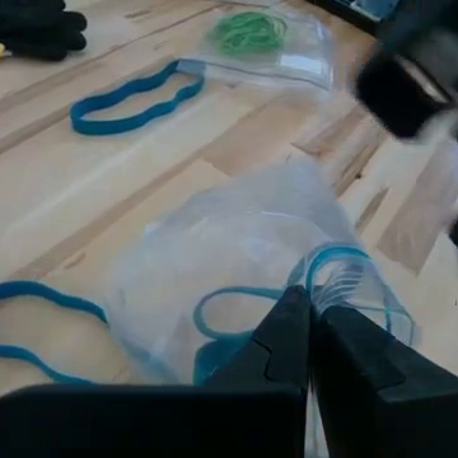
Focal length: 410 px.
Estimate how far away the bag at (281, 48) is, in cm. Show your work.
Actual size ~ 16.6 cm
Opposite edges: (203, 37), (332, 55)
Size in the image = sqrt((332 - 203)**2 + (55 - 37)**2) = 130 px
Distance from the camera = focal length * actual size / size in the image = 410 * 16.6 / 130 = 52.4 cm
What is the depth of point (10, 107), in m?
0.372
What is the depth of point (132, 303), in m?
0.286
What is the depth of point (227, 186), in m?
0.367
